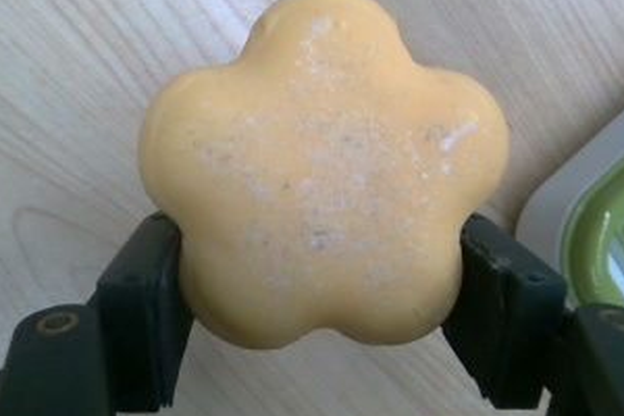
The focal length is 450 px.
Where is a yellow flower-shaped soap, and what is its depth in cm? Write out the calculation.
Pixel: (325, 146)
Opposite edges: (179, 76), (454, 294)
Size in pixels = √((454 - 179)² + (294 - 76)²) = 351 px
True size ≈ 6.0 cm
Distance from the camera = focal length · true size / size in pixels = 450 · 6.0 / 351 = 7.7 cm
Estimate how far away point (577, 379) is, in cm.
6.5
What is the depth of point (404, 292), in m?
0.077
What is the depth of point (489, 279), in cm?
7.5
